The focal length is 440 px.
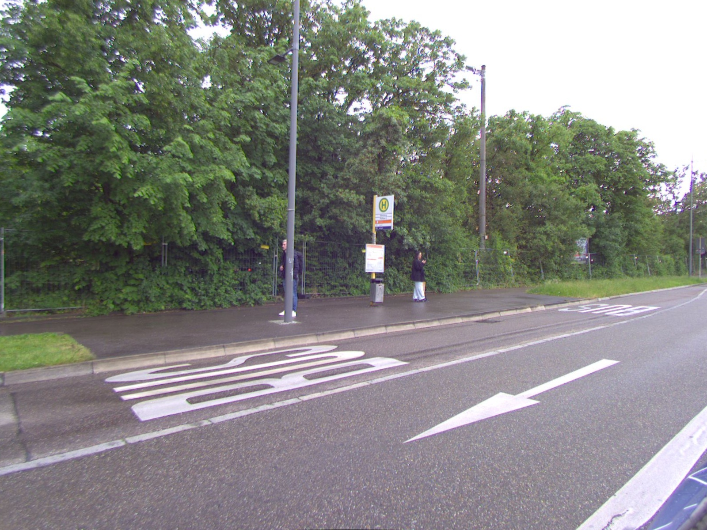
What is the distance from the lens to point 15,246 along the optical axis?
1029cm

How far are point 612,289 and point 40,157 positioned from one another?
2161 centimetres

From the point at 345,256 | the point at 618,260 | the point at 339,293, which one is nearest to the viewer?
the point at 339,293

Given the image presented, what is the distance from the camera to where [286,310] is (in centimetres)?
1010

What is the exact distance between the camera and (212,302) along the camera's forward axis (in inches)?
496

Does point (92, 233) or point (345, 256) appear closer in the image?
point (92, 233)

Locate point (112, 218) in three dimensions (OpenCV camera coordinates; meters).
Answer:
(-5.34, -0.99, 9.66)

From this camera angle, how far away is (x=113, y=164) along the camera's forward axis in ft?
28.7

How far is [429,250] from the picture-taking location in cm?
1959

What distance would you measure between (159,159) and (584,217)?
3100cm

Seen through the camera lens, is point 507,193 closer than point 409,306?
No

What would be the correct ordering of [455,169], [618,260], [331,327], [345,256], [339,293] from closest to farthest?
[331,327] → [339,293] → [345,256] → [455,169] → [618,260]

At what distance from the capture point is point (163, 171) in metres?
9.26

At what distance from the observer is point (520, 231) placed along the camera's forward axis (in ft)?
92.0

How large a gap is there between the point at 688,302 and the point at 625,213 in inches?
772

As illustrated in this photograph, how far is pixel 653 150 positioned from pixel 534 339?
35857mm

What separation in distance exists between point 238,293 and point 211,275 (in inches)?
37.0

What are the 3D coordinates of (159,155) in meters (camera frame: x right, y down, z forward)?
(-4.26, -2.31, 9.54)

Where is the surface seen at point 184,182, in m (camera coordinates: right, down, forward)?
(-3.65, -1.72, 9.44)

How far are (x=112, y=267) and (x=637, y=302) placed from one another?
717 inches

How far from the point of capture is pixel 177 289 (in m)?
12.0

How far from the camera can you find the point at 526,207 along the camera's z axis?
28.3 metres

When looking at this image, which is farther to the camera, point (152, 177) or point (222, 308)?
point (222, 308)
